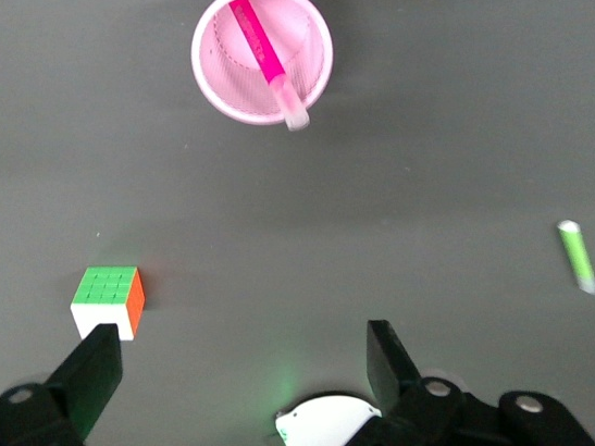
- gripper move toward the pink marker at [284, 93]: Right by 1.8 centimeters, then up by 11.6 centimeters, then forward by 12.9 centimeters.
- the small colour cube at [110, 296] along-axis distance ahead of gripper: 29.6 centimeters.
- sideways offset of the small colour cube at [110, 296] from fingertips: Left by 17.0 centimeters.
